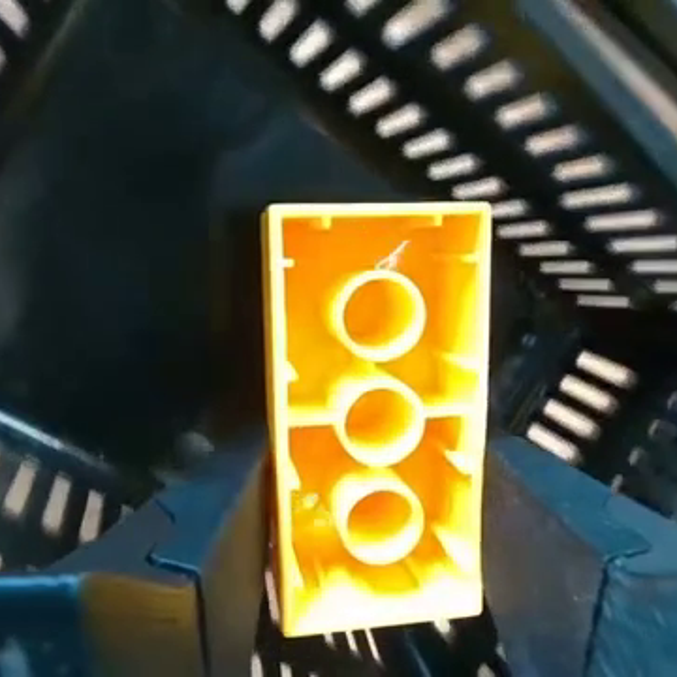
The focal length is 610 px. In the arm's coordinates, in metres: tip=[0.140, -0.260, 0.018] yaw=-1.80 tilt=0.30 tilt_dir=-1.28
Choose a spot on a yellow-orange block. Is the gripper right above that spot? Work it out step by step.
Yellow-orange block: pixel (377, 433)
Going straight down, the gripper lands at: (366, 444)
Error right in the picture: about -0.003 m
Error up in the picture: about 0.008 m
Picture right, in the arm's axes = (cos(yaw), sin(yaw)) = (cos(-1.80), sin(-1.80)) = (-0.227, -0.974)
Picture up, in the arm's axes = (-sin(yaw), cos(yaw)) = (0.974, -0.227)
Move = error right * picture right + error up * picture up = -0.003 * (-0.227, -0.974) + 0.008 * (0.974, -0.227) = (0.008, 0.001) m
Target = tip + move = (0.140, -0.260) + (0.008, 0.001) = (0.148, -0.259) m
Distance to move = sqrt(0.008^2 + 0.001^2) = 0.008 m
Lined up (within 0.02 m)? 0.008 < 0.02, so yes
